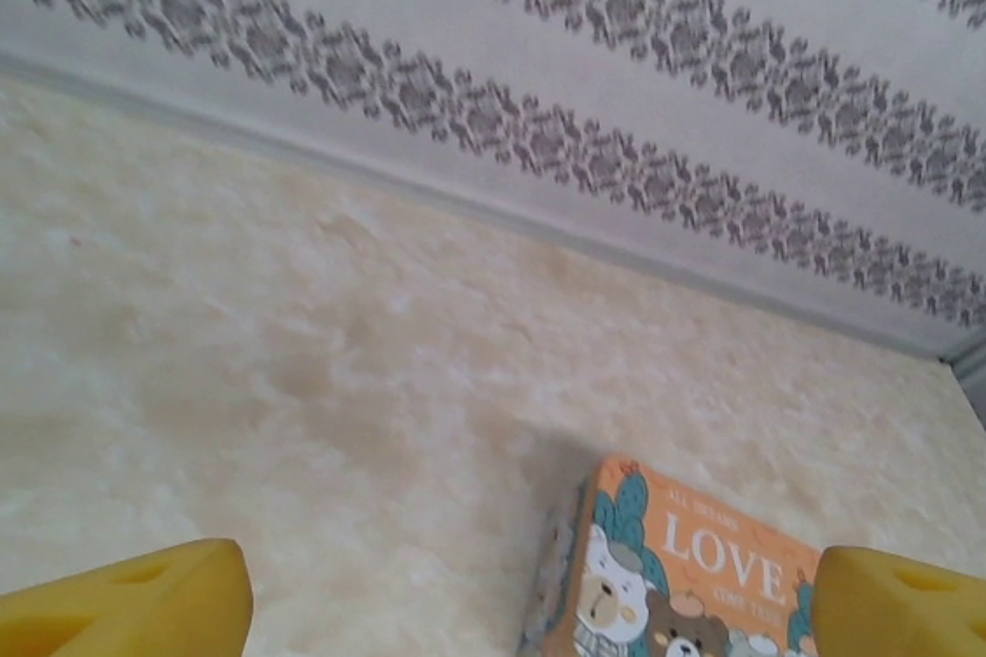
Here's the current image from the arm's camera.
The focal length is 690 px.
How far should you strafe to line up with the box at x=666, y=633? 71 mm right
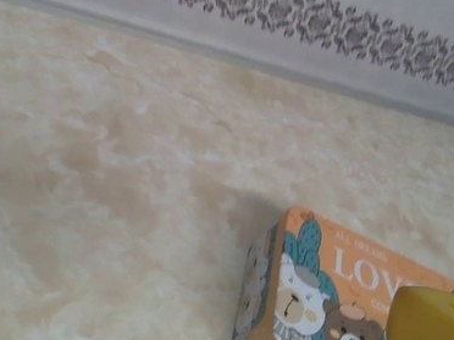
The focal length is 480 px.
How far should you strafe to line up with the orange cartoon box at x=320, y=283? 124 mm right
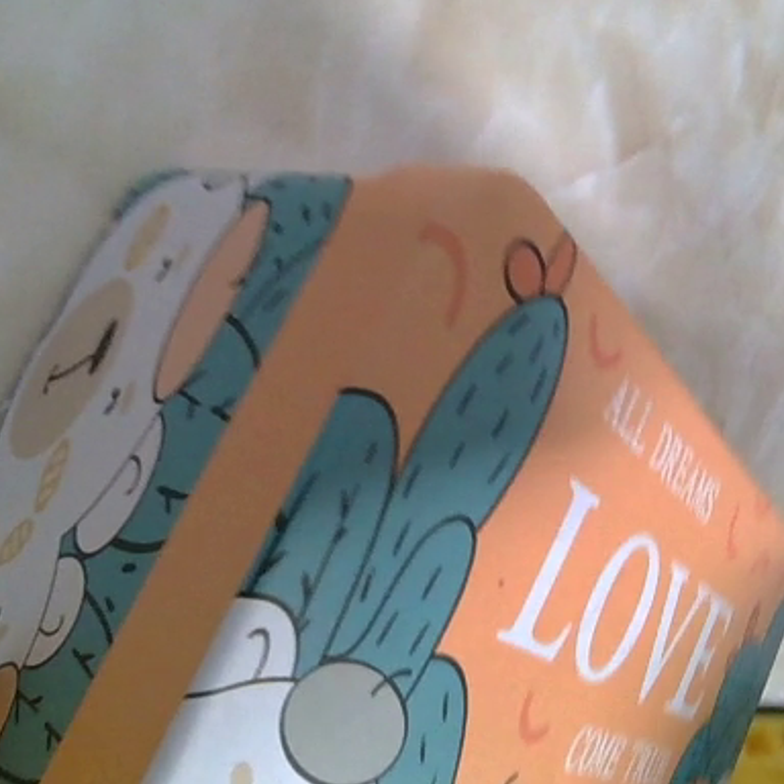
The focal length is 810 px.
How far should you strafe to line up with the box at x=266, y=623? 11 mm left
